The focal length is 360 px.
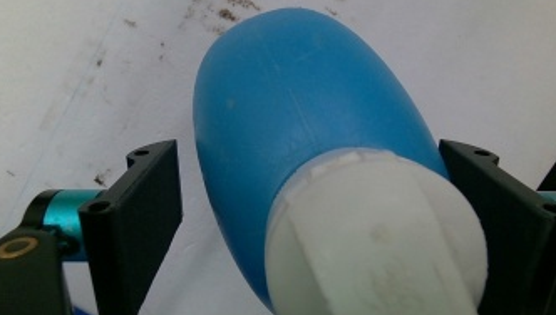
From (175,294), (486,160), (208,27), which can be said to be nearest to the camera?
(486,160)

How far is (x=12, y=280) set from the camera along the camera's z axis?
0.056 metres

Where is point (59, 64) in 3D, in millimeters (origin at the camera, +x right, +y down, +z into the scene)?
(-139, -59, 228)

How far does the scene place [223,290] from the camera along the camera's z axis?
0.828 ft

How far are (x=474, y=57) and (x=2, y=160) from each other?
31.6cm

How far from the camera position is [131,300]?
76 mm

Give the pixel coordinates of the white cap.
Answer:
(375,248)

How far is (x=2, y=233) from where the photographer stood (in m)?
0.241

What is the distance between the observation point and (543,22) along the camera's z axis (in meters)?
0.235

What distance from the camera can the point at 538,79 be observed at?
0.789ft

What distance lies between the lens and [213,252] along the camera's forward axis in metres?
0.248

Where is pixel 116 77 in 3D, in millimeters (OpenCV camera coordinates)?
(-103, -51, 230)

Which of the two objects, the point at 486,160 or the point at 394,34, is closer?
the point at 486,160

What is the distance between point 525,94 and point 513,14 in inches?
2.08

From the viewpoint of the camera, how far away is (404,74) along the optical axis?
23.6 cm

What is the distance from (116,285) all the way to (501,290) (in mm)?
82

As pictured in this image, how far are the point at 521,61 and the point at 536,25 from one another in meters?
0.024

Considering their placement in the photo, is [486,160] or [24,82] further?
[24,82]
